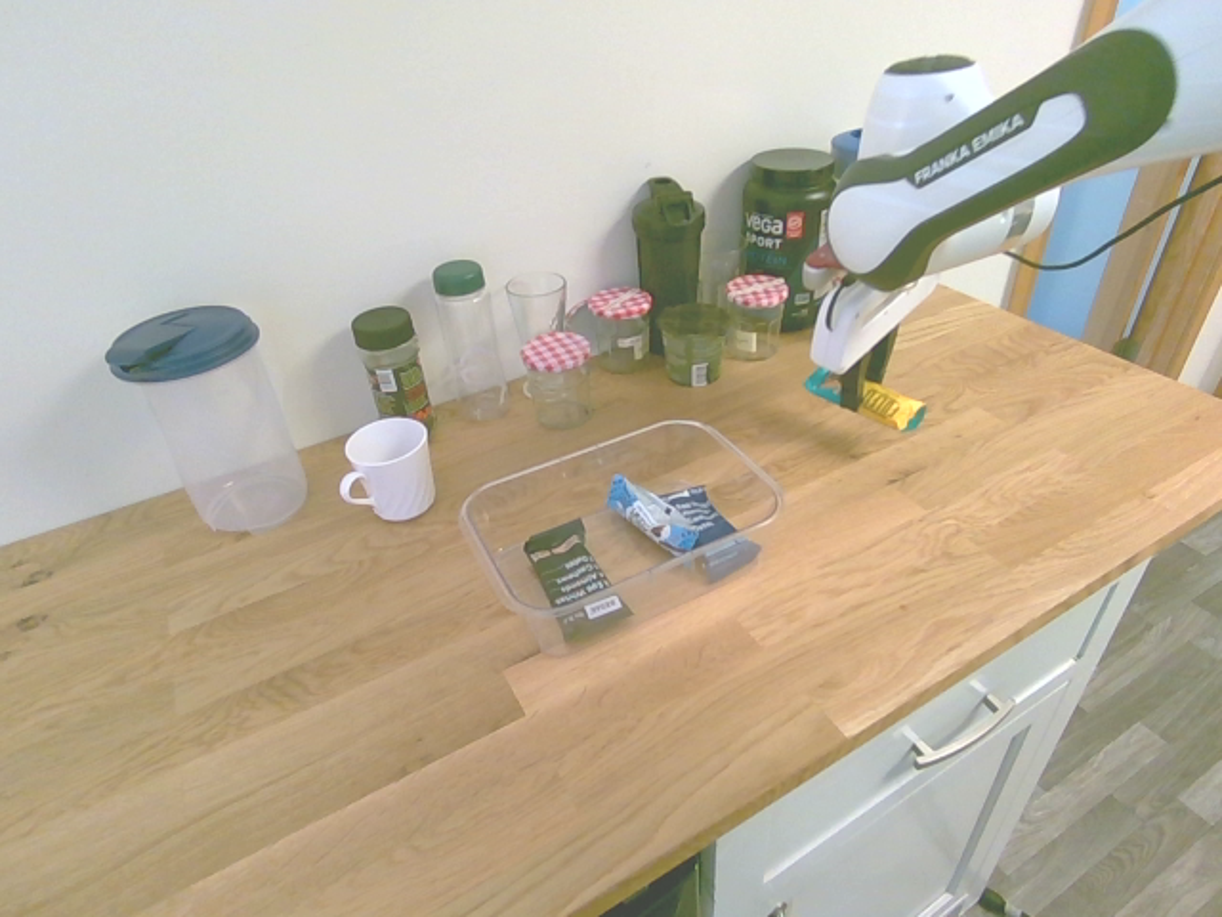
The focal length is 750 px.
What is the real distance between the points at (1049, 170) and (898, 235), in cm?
11.1
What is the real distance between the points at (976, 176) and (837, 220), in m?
0.116
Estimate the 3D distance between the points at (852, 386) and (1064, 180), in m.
0.378
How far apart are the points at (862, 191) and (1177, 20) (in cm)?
19.9
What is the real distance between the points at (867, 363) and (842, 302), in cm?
12.0
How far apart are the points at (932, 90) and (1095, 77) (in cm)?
20.6
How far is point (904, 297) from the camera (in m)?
0.747
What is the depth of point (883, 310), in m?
0.724
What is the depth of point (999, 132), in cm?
44.2
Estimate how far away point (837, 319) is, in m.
0.684
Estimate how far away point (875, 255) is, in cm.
54.7
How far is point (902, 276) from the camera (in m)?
0.549
